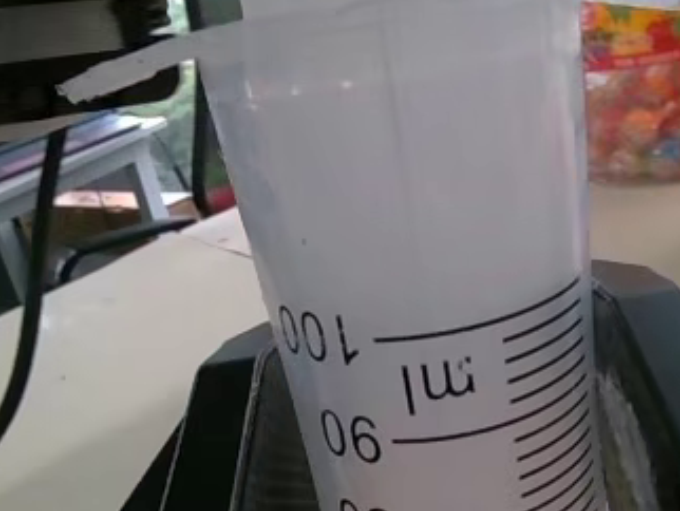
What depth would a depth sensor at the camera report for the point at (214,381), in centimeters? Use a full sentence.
From the viewpoint of this photo, the point at (214,381) is 8.0 cm away.
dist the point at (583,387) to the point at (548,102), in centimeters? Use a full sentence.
The vector from the point at (583,387) to the point at (548,102) has a length of 2.7 cm.
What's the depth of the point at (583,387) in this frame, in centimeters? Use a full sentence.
The camera is separated from the point at (583,387) by 7.9 cm.
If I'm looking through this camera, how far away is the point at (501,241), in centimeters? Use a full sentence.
From where the picture was taken, the point at (501,241) is about 7.1 cm away.
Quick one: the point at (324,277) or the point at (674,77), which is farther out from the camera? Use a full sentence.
In terms of distance to the camera, between the point at (674,77) and the point at (324,277) the larger belongs to the point at (674,77).
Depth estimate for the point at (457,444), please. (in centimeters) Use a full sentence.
The estimated depth of the point at (457,444) from the camera is 7.4 cm.
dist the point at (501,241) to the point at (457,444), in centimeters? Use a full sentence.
The point at (501,241) and the point at (457,444) are 1.9 cm apart.
